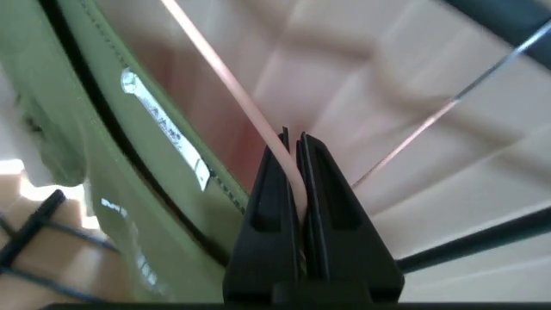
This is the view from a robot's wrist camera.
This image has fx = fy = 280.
Question: Find the difference in distance from the camera, the spot at pixel [42, 217] versus the spot at pixel [506, 164]. Use meters. No need to be exact. Just the number.
Answer: 0.39

Question: How far back from the lens is the spot at pixel [270, 45]? Use meters. No need to be exact. Just the number.
Answer: 0.39

Question: How far is the spot at pixel [467, 112] from where the picture was taken? Use meters. No need to be exact. Just the number.
Answer: 0.42

Question: Could you estimate how far the spot at pixel [461, 71] is from the camera? Use meters. No need to be exact. Just the number.
Answer: 0.37

Question: Report the depth value at the spot at pixel [475, 49]. Use meters. No need to be exact. Just the number.
Answer: 0.34

Question: What's the distance to the spot at pixel [422, 71] from the camera position? Use meters. No need to be exact. Just the number.
Answer: 0.38

